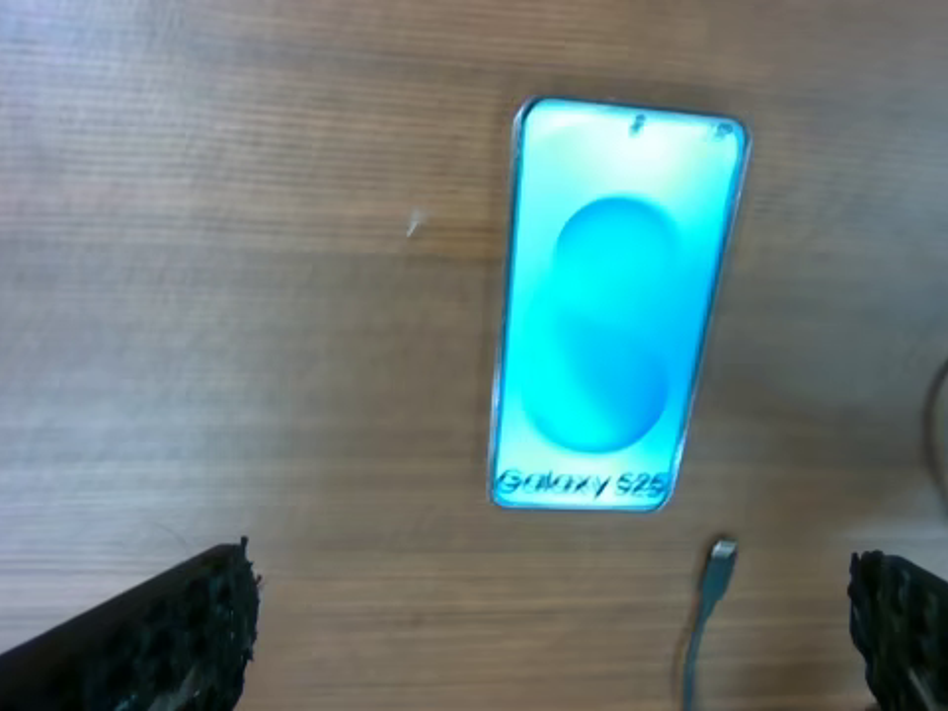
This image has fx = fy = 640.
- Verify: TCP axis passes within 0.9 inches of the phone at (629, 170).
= Nope
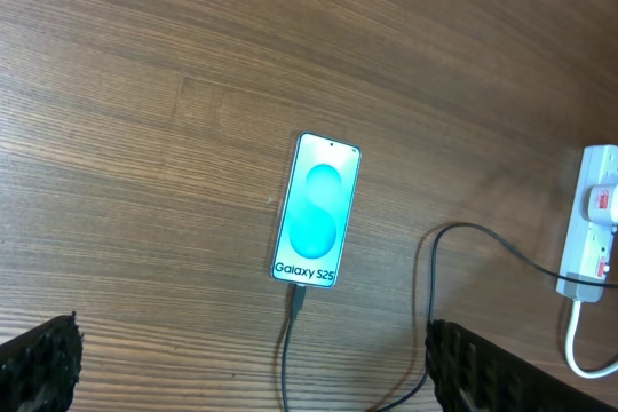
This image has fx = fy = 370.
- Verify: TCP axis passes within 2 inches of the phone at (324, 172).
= Nope
